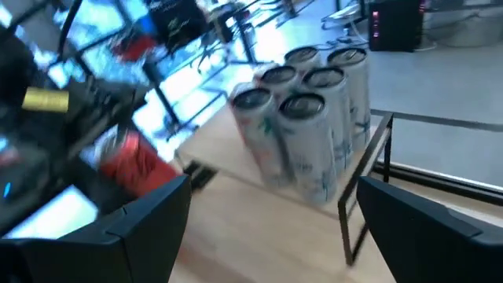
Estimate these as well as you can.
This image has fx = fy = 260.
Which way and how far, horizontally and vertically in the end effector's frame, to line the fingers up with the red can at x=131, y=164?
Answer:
left: 176 millimetres and down: 91 millimetres
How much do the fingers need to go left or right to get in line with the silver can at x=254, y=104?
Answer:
left: 14 millimetres
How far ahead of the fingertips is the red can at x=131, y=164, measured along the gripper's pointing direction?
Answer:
about 207 millimetres
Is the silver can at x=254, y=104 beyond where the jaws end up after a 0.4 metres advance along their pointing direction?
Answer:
no
